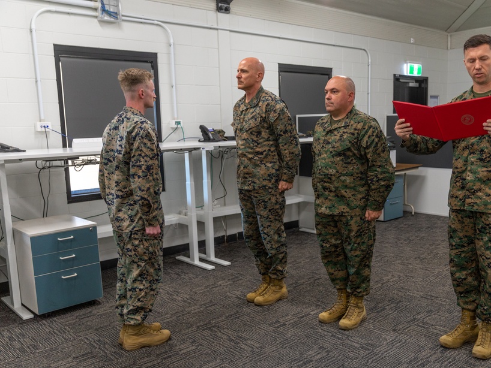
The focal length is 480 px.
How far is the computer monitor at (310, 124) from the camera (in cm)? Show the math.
Opposite edges: (296, 115), (326, 114)
Actual span across the view ≈ 32.8 cm
Span in the image = √((326 − 296)² + (115 − 114)²) = 30 px
Depth = focal length × actual span / span in the image = 480 × 32.8 / 30 = 524.8 cm
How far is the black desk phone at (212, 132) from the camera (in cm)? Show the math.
Opposite edges: (200, 139), (223, 139)
Actual span across the view ≈ 20.3 cm
Span in the image = 223 − 200 = 23 px
Depth = focal length × actual span / span in the image = 480 × 20.3 / 23 = 423.7 cm
